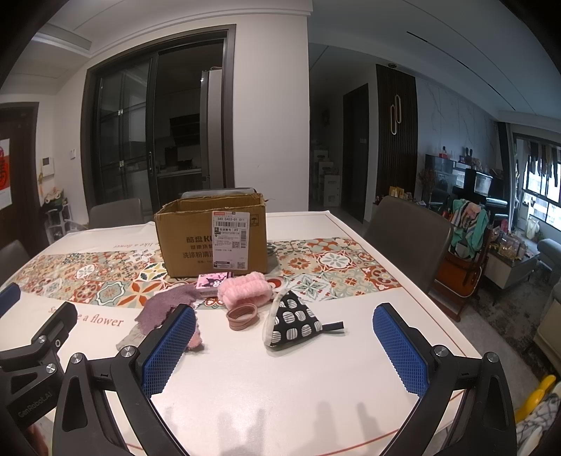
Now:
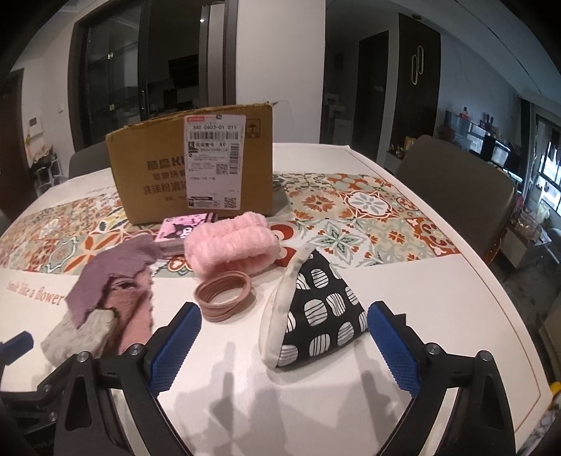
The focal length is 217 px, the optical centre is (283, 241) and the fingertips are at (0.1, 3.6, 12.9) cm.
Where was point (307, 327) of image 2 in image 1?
[284, 323]
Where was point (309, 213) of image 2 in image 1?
[292, 271]
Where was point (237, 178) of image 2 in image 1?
[245, 250]
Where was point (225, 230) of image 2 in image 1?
[242, 282]
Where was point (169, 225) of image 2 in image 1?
[203, 279]
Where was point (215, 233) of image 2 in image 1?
[236, 283]
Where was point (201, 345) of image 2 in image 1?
[230, 341]
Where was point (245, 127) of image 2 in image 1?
[249, 219]
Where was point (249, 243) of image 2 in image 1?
[255, 288]
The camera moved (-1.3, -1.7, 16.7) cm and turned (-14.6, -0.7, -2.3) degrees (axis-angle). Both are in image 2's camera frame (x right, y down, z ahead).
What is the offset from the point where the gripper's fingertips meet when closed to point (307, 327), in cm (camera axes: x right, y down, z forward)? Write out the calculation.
Match in image 1: (284, 323)
Lens distortion: small
Corrected for the turn = (284, 323) rotated by (14.6, 0.7, 2.3) degrees = (285, 264)
Parallax in y = 264 - 327 = -63 px
Pixels from centre = 264 - 241 = 23 px
Depth = (focal length * move down - pixels from centre * move ahead) / parallax = (217 * (-1.7) - 23 * 16.7) / (-63) = (-368.9 - 384.1) / (-63) = -753 / (-63) = 12.0 cm
Right of the camera ≈ 1.4 cm
Down from the camera ≈ 5.1 cm
From the fingertips = (right, down, depth) - fingertips = (1.4, 5.1, 12.0) - (0.1, 3.6, 12.9) = (1.3, 1.5, -0.9) cm
Between the fingers? maybe
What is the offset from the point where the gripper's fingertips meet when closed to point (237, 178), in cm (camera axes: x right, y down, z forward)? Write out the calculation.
Match in image 1: (245, 250)
Lens distortion: too large to triangulate
Depth ≈ 25.8 cm
Right of the camera ≈ -5.8 cm
Down from the camera ≈ -7.9 cm
From the fingertips = (right, down, depth) - fingertips = (-5.8, -7.9, 25.8) - (0.1, 3.6, 12.9) = (-5.9, -11.5, 12.9) cm
Between the fingers? no
